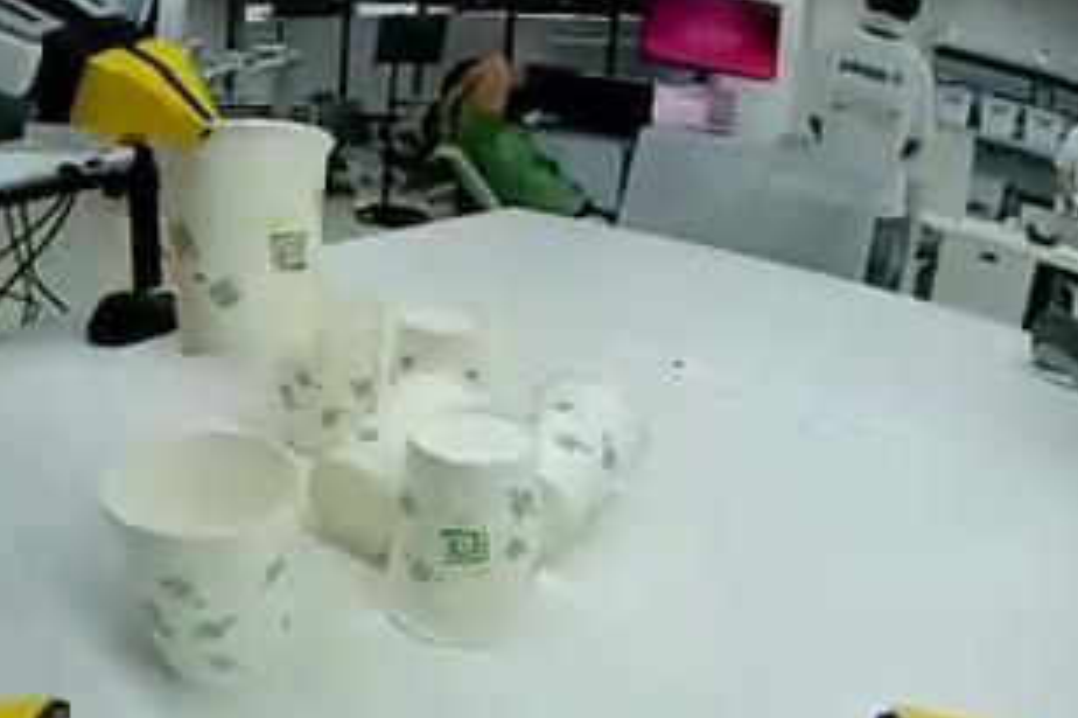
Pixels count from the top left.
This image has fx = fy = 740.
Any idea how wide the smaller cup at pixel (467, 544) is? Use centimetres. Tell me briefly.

The smaller cup at pixel (467, 544): about 5.5 cm.

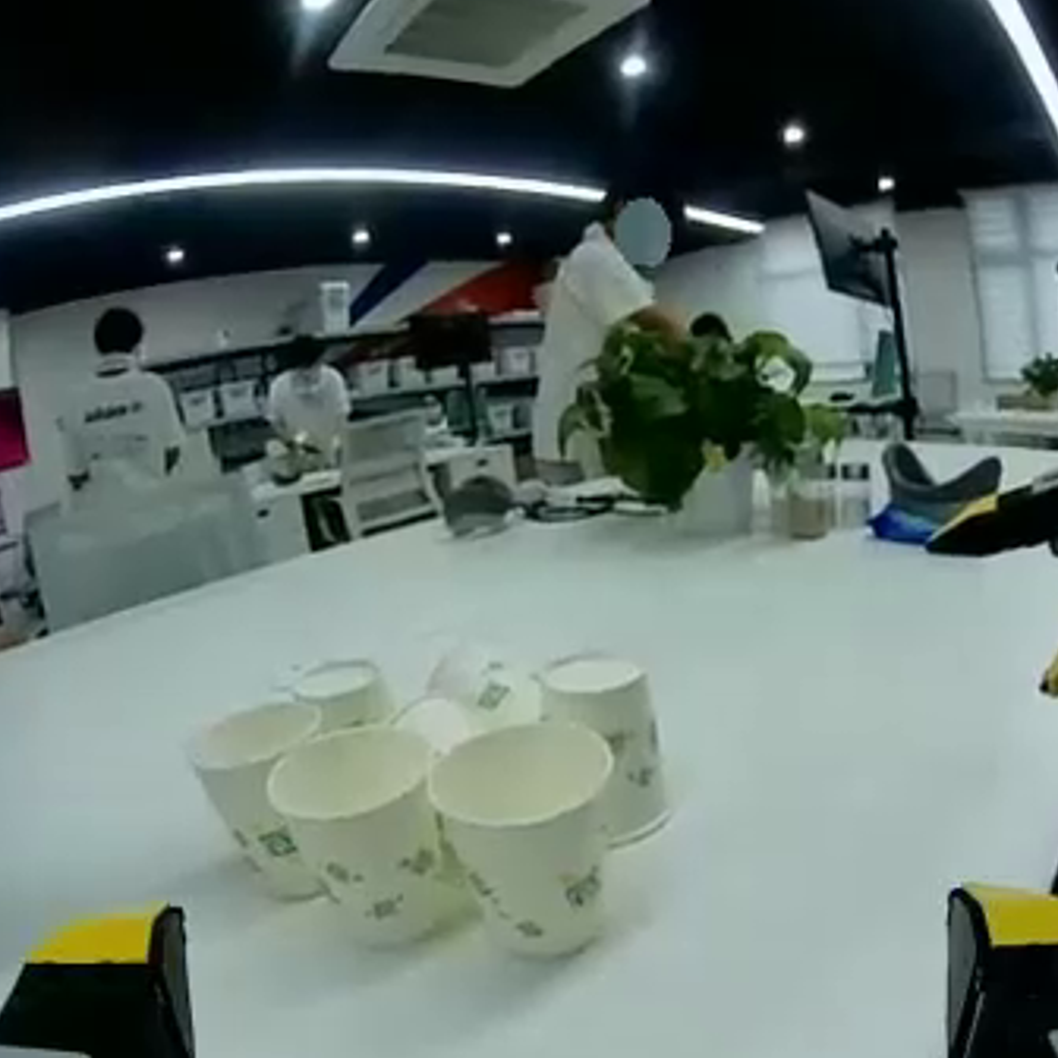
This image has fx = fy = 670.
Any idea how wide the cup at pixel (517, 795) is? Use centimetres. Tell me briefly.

The cup at pixel (517, 795): about 5.9 cm.

